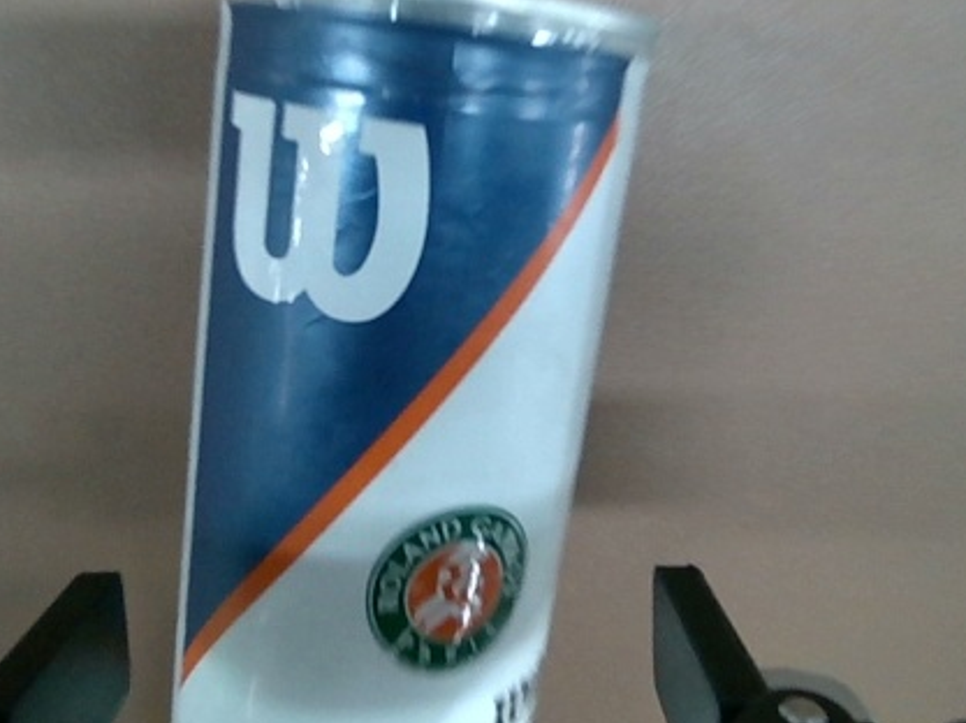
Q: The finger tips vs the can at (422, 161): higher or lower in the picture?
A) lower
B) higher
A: A
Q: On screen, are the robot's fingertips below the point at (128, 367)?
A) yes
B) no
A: A
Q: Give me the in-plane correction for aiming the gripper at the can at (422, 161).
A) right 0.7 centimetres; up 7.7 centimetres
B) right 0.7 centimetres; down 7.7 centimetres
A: A
